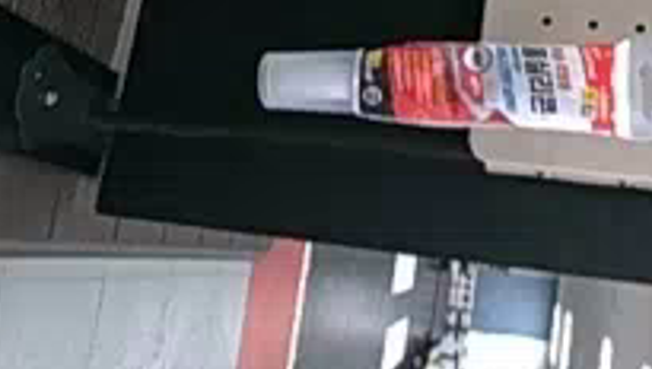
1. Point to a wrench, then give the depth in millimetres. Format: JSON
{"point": null, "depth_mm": null}
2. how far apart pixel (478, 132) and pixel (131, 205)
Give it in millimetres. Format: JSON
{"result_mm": 258}
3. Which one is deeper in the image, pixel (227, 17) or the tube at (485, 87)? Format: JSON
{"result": "pixel (227, 17)"}
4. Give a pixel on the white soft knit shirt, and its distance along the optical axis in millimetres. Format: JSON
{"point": null, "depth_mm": null}
